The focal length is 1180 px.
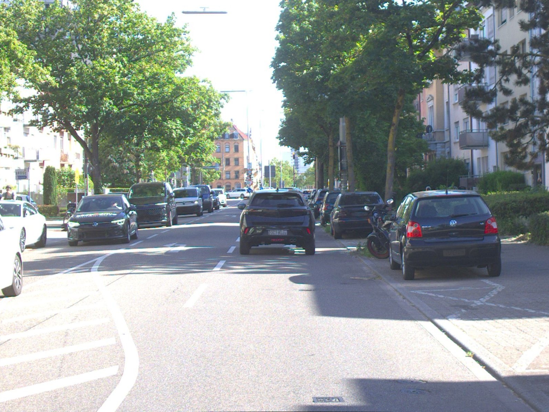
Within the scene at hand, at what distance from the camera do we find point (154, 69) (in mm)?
54757

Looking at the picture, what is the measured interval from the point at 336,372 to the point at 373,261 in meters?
15.0

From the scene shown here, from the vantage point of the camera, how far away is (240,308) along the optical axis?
49.5ft

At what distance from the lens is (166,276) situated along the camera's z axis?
2020 centimetres

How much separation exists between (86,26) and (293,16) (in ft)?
53.4

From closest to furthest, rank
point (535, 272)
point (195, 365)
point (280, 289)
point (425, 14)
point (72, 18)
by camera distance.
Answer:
point (195, 365)
point (280, 289)
point (535, 272)
point (425, 14)
point (72, 18)

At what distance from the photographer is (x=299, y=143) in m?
70.7

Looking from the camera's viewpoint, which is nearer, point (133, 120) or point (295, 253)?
point (295, 253)

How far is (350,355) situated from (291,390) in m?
2.09

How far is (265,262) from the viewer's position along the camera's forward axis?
24.4 meters

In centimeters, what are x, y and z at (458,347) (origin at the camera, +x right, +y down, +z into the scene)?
(178, 136, 1135)

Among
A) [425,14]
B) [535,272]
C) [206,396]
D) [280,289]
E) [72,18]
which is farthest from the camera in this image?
[72,18]

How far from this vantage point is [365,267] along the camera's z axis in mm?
23138

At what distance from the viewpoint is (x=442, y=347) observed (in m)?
11.4

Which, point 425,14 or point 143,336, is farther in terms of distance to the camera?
point 425,14

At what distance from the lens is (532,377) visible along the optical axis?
9.40 m

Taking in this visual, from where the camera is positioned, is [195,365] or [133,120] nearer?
[195,365]

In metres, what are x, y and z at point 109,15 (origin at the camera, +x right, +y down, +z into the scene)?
(-7.14, -8.19, 51.04)

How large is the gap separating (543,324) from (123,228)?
22.5 metres

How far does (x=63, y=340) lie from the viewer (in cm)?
1190

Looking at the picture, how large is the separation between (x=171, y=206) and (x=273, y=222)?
2369 cm

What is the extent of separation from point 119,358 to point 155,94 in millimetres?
42188

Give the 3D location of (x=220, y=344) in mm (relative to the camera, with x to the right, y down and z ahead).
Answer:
(-539, 1366, 11672)
